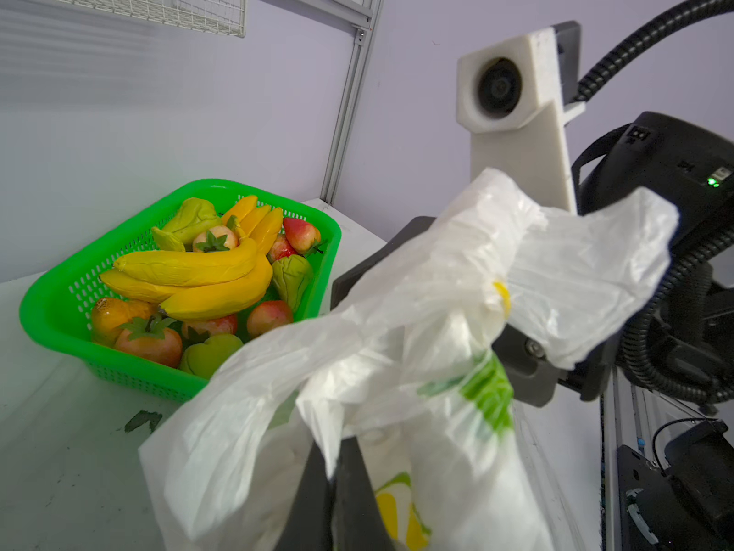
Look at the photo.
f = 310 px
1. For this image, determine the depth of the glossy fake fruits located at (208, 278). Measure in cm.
34.3cm.
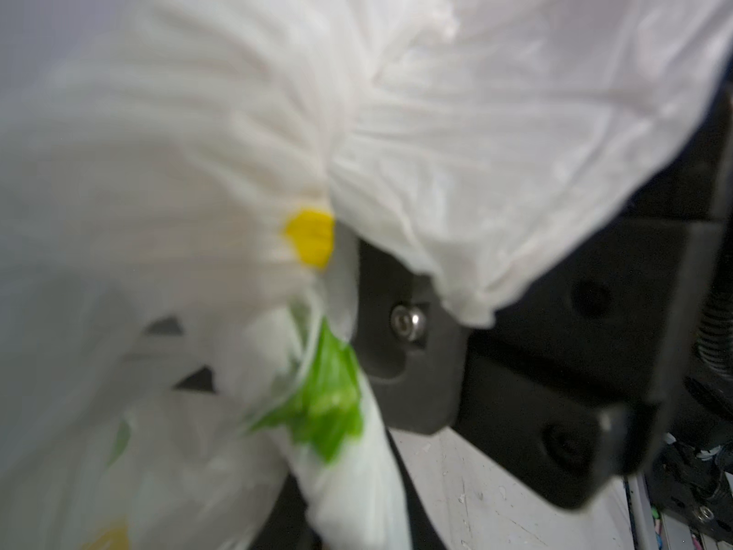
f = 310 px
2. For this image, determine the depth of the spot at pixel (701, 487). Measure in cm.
31.1cm.
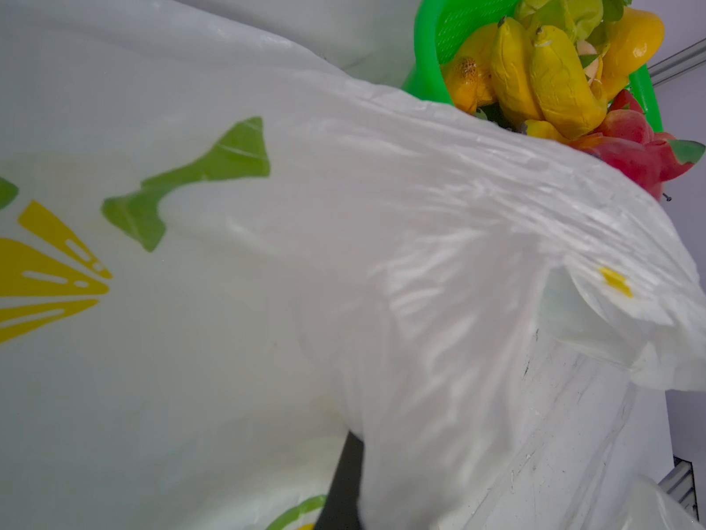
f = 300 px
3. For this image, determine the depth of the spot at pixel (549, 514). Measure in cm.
35.2cm.
